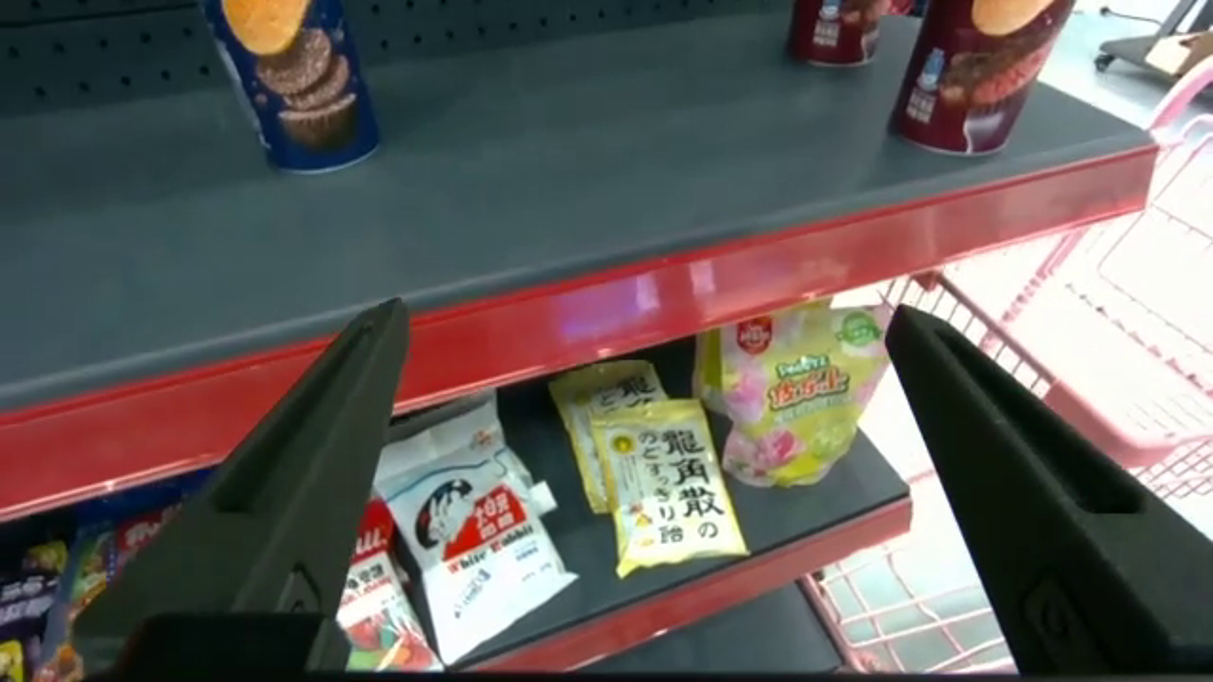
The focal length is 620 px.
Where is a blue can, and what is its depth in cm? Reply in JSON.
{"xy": [289, 53], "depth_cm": 30.7}
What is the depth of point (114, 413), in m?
0.24
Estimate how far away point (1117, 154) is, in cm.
36.5
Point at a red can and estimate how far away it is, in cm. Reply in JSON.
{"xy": [982, 46], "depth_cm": 31.9}
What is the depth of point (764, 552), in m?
0.63
